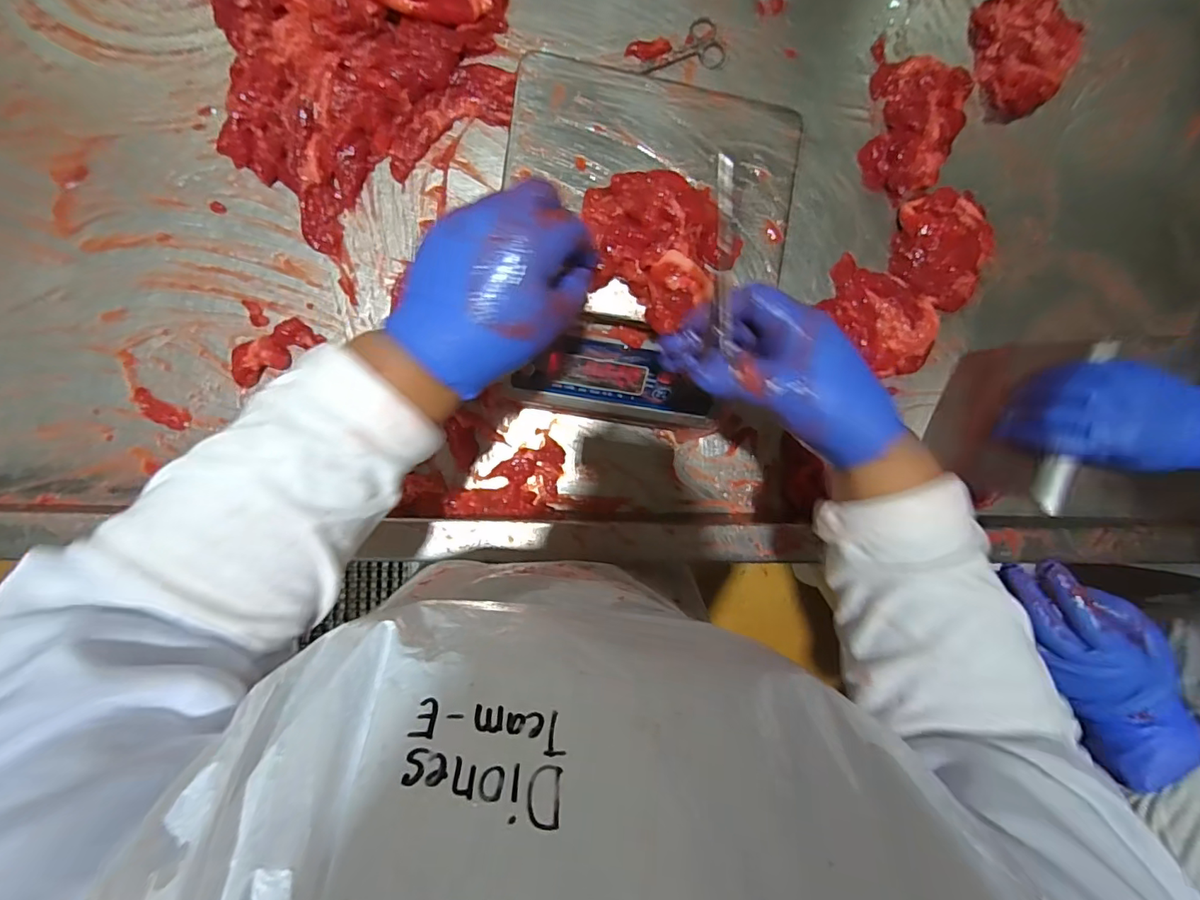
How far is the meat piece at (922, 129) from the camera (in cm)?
54.5
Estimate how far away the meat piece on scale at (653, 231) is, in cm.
38.7
